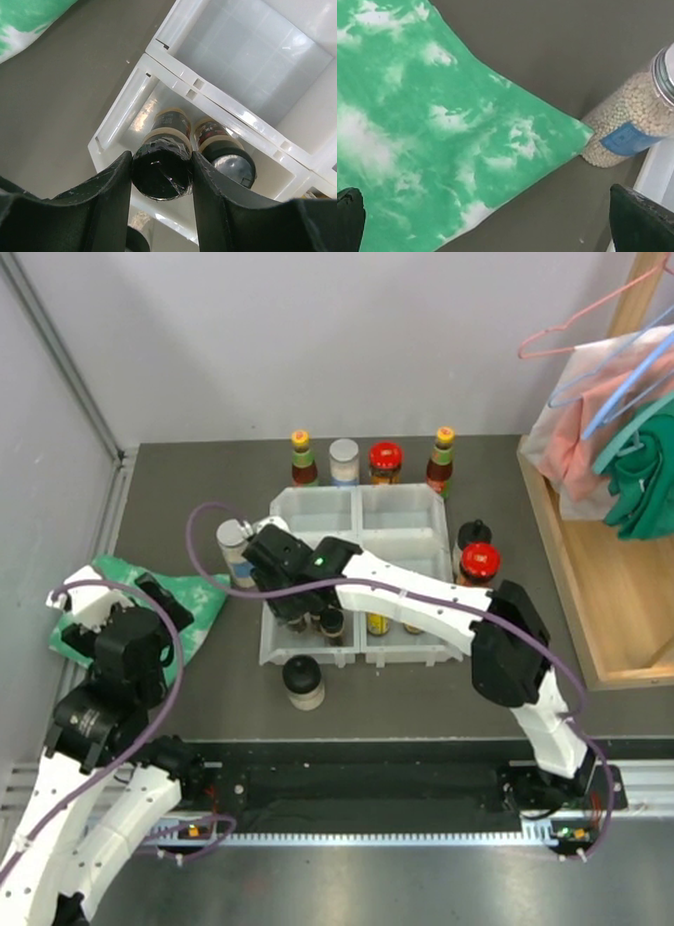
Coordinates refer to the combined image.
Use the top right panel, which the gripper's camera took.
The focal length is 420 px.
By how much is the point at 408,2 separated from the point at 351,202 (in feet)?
0.957

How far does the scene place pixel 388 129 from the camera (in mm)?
355

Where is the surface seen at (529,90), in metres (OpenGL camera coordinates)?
(0.024, 0.037, -0.445)

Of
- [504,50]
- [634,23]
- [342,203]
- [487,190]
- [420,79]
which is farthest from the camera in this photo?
[634,23]

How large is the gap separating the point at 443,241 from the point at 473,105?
124 millimetres

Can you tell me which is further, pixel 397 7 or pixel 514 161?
pixel 397 7

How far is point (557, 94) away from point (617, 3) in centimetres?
16.1

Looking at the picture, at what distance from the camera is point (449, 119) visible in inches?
14.79

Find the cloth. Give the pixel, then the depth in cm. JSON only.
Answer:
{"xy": [369, 98], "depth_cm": 35.8}

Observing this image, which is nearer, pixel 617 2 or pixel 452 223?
pixel 452 223

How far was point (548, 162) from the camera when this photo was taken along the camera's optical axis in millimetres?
366

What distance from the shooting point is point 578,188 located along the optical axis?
418 millimetres

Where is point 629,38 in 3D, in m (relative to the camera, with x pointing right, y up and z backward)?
(0.145, 0.103, -0.513)

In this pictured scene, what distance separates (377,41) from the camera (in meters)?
0.376

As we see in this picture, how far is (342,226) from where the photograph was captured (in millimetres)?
125

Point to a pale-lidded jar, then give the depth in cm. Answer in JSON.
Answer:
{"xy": [657, 104], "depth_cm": 32.1}

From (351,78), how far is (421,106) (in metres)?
0.065

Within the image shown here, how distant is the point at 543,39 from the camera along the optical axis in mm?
476

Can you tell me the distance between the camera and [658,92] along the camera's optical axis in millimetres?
315
